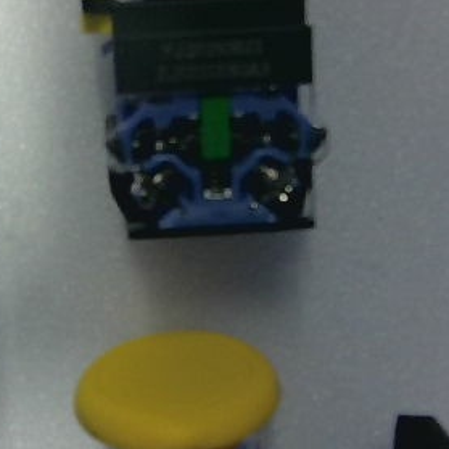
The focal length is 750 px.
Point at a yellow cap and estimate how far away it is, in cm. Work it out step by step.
Pixel: (171, 395)
Opposite edges: (76, 395), (279, 395)
Apparent size = 279 - 76 = 203 px
Physical size ≈ 3.8 cm
Distance = focal length * physical size / apparent size = 750 * 3.8 / 203 = 14.0 cm
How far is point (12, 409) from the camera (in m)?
0.163
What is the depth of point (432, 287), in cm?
16.1
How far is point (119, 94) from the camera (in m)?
0.122
